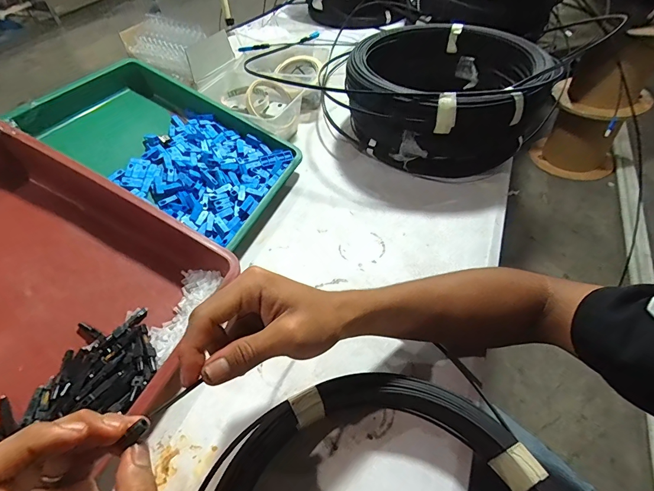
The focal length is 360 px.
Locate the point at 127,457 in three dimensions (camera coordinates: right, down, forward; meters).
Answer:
(-0.112, 0.119, 0.204)

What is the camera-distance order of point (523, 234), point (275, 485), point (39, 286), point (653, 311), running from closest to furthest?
point (653, 311) < point (275, 485) < point (39, 286) < point (523, 234)

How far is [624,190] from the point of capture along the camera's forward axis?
5.004 feet

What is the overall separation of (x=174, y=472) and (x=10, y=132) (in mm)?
404

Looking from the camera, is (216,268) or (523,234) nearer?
(216,268)

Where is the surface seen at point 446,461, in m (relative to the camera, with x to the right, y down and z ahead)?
(0.101, 0.182, 0.306)

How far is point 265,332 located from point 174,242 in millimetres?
252

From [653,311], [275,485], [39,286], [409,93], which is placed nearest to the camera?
[653,311]

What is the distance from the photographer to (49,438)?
0.181 m

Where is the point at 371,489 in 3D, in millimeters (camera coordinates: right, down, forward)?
(36, 200, 298)

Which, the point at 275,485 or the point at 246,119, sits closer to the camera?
the point at 275,485

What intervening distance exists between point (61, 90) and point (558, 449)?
132.9 centimetres

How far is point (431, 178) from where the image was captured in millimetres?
536

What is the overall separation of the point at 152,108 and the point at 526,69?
578 millimetres

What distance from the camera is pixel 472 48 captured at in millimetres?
629

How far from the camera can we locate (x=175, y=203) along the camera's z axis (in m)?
0.474

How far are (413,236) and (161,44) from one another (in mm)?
539

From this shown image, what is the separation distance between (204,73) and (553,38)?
0.828 meters

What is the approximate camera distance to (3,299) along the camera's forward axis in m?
0.366

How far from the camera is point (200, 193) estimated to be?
0.486m

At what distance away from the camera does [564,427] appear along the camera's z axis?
0.985 metres

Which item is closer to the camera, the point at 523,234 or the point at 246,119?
the point at 246,119

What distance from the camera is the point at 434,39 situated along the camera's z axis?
24.83 inches
